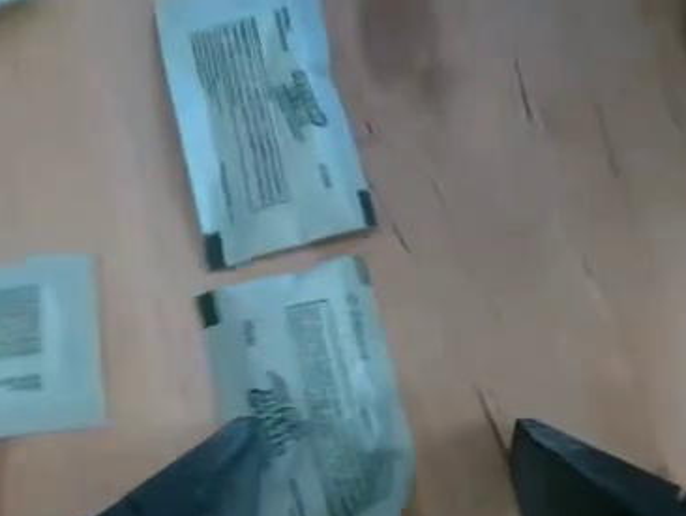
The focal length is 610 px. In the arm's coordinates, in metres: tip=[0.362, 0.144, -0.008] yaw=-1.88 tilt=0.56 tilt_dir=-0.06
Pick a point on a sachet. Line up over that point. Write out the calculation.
Sachet: at (270, 402)
Going straight down, the gripper lands at: (393, 441)
Error right in the picture ≈ -0.023 m
Error up in the picture ≈ 0.006 m
Picture right, in the arm's axes = (cos(yaw), sin(yaw)) = (cos(-1.88), sin(-1.88)) = (-0.304, -0.953)
Picture up, in the arm's axes = (-sin(yaw), cos(yaw)) = (0.953, -0.304)
Move = error right · picture right + error up · picture up = -0.023 · (-0.304, -0.953) + 0.006 · (0.953, -0.304) = (0.013, 0.020) m
Goal = tip + move = (0.362, 0.144) + (0.013, 0.020) = (0.375, 0.164) m
Distance to move = √(0.013² + 0.020²) = 0.024 m
Already lined up (within 0.02 m)? 0.024 ≥ 0.02, so no
